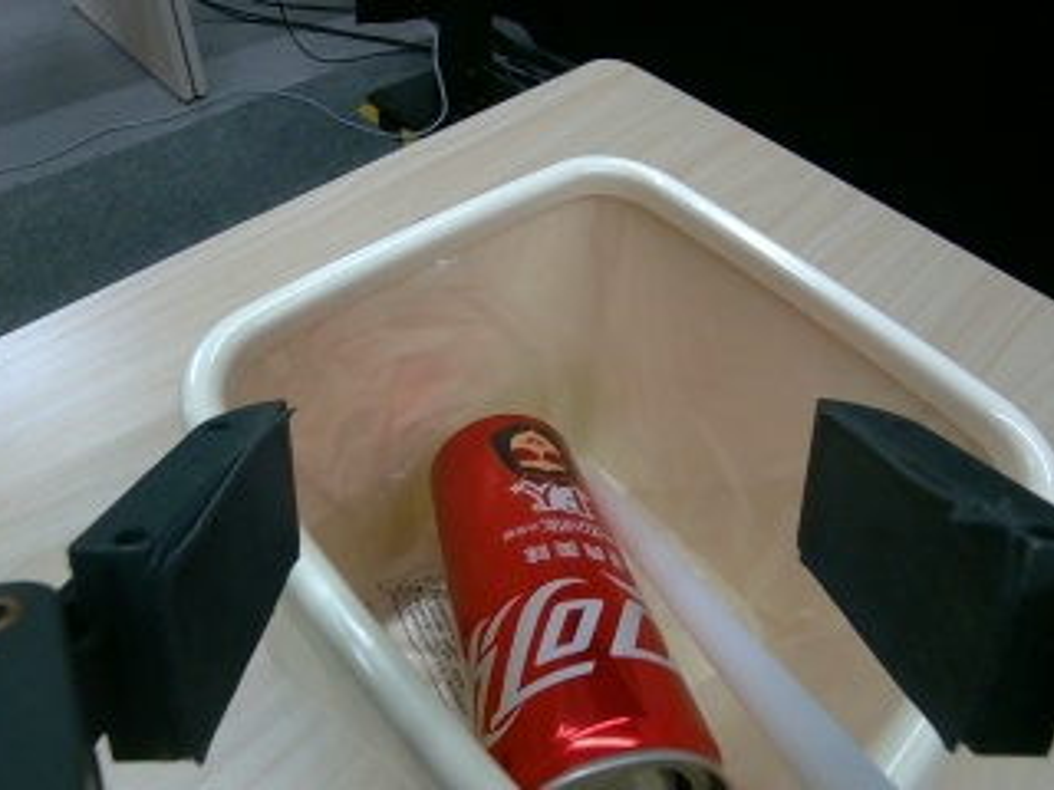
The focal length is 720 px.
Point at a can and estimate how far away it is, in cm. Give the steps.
Location: (558, 620)
Endpoints: (467, 670), (635, 586)
Size in the image = √((635 - 467)² + (670 - 586)²) = 188 px
Physical size ≈ 5.0 cm
Depth = focal length · physical size / size in the image = 720 · 5.0 / 188 = 19.1 cm
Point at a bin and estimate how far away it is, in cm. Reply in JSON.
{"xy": [294, 324], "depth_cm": 16.9}
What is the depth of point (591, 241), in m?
0.236
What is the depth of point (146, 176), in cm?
137.3
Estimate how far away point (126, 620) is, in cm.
6.5
